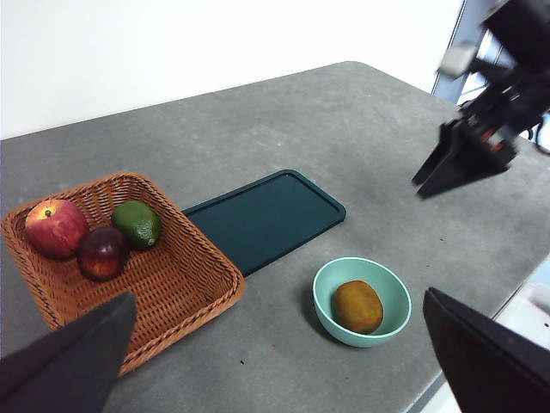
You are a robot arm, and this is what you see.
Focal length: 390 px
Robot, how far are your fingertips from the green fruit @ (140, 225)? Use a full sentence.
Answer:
The gap from the gripper tips to the green fruit @ (140, 225) is around 44.1cm.
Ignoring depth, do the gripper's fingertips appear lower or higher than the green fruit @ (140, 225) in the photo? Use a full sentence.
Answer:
In the photo, the gripper's fingertips appear lower than the green fruit @ (140, 225).
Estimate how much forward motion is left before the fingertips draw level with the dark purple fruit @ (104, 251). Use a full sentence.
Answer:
In the gripper's forward direction, the gap from the tips to the dark purple fruit @ (104, 251) measures 32.3cm.
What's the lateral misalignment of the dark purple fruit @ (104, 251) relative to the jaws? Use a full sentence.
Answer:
Taken left-right from the claw, the dark purple fruit @ (104, 251) is located 21.7cm left.
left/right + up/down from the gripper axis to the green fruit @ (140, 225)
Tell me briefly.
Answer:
You'd move 18.9cm left and 13.5cm down.
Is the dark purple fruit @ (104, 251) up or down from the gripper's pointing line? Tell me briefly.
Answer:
You'd move down.
